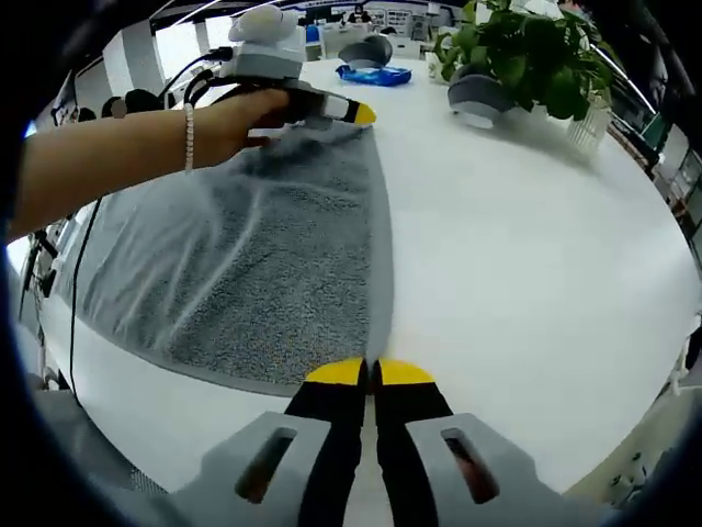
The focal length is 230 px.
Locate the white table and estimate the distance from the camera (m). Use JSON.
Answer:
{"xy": [528, 242], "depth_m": 0.165}

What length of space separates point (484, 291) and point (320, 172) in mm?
177

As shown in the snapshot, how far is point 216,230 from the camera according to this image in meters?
0.176

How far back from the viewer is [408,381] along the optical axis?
85 mm

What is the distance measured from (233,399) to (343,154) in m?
0.240

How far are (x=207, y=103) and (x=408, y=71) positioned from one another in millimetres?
590

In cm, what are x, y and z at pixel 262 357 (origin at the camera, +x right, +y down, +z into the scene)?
(-6.0, 6.0, 12.1)

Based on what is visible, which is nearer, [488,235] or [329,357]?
[329,357]

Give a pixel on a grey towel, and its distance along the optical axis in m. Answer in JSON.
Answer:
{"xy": [263, 253], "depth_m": 0.161}

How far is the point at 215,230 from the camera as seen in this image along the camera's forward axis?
176mm

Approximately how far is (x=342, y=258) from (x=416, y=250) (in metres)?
0.052

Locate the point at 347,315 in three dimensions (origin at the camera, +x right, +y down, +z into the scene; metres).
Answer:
(-0.009, 0.035, 0.136)

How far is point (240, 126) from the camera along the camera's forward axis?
0.146 m

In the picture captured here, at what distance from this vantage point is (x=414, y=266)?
0.507 feet

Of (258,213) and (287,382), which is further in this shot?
(258,213)

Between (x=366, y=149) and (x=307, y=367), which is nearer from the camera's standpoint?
(x=307, y=367)

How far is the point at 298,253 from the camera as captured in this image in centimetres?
16.1

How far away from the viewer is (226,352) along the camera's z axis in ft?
0.395

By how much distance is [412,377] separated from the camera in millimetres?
87
